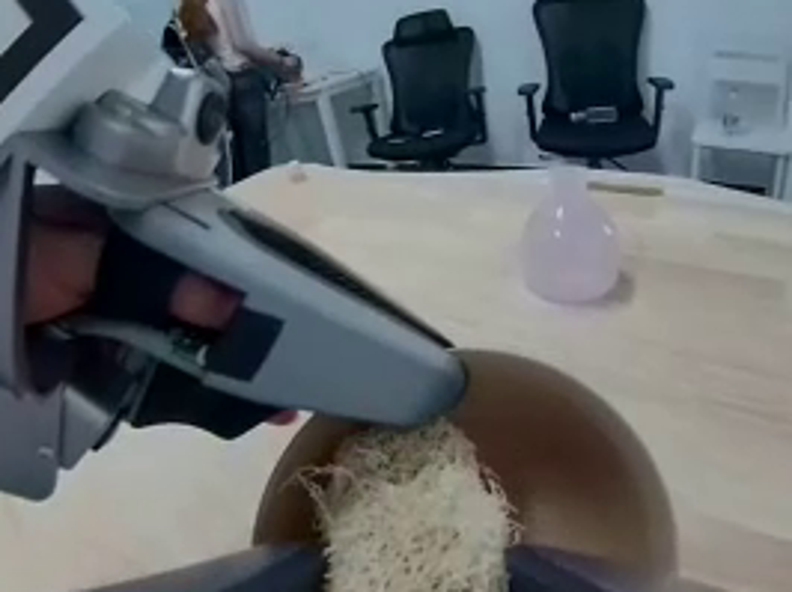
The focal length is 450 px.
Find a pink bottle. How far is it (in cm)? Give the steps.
Position in the image: (573, 245)
Edge pixels: (570, 165), (570, 301)
Size in the image = 301 - 165 = 136 px
Real size ~ 10.1 cm
Distance from the camera = focal length * real size / size in the image = 450 * 10.1 / 136 = 33.4 cm
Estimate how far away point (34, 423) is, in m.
0.099
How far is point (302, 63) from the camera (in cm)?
257.9
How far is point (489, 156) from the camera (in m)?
2.520
